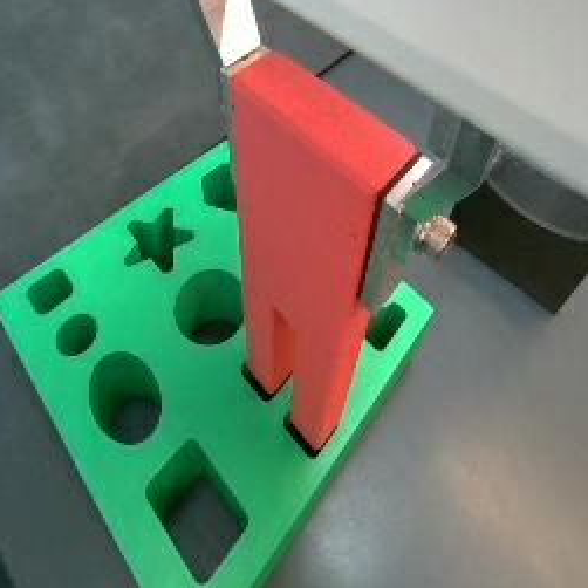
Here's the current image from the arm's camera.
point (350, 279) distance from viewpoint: 12.5 cm
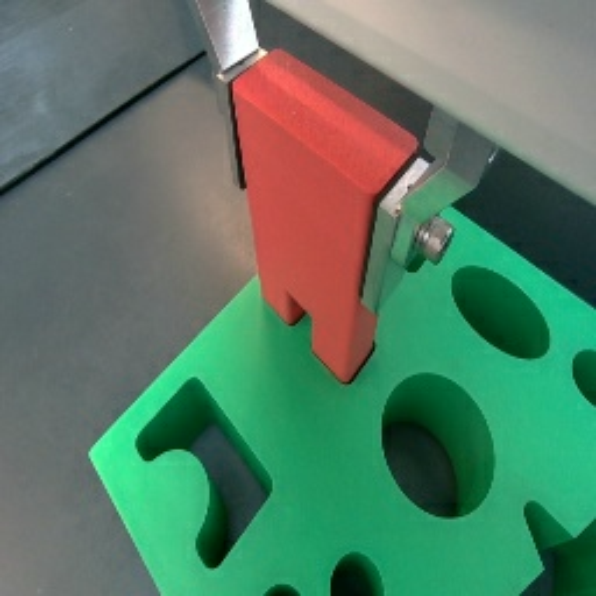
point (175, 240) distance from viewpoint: 30.0 cm
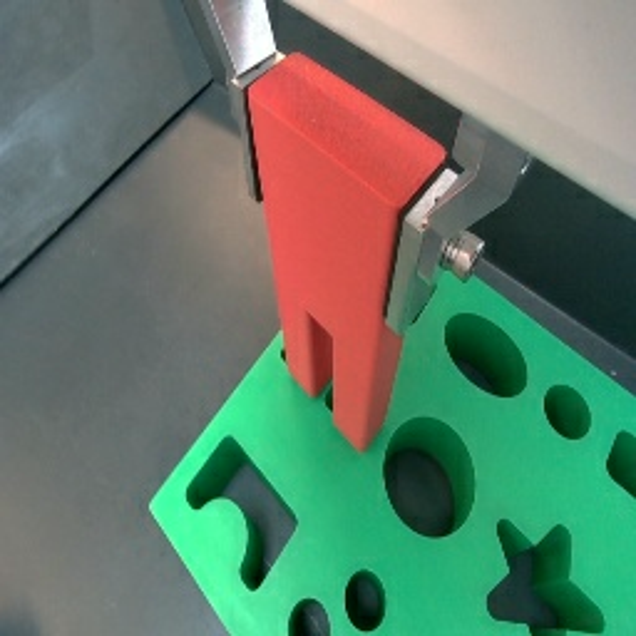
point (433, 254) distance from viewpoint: 10.6 cm
